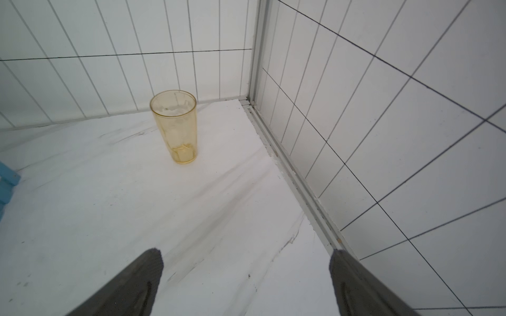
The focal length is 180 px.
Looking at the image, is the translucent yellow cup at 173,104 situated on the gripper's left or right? left
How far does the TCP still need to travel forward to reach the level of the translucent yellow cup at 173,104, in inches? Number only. 12.1
